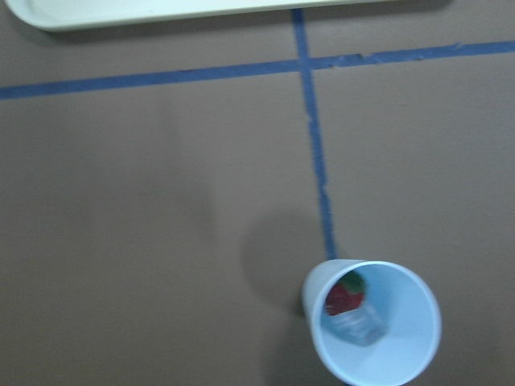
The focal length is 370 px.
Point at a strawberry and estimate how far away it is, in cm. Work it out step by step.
Pixel: (346, 297)
Endpoints: (328, 313), (362, 279)
Apparent span = √((362 - 328)² + (313 - 279)²) = 48 px
Actual span ≈ 3.8 cm
Distance = focal length × actual span / apparent span = 370 × 3.8 / 48 = 29.3 cm
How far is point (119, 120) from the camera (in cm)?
29.6
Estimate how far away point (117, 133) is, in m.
0.296
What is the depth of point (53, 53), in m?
0.294
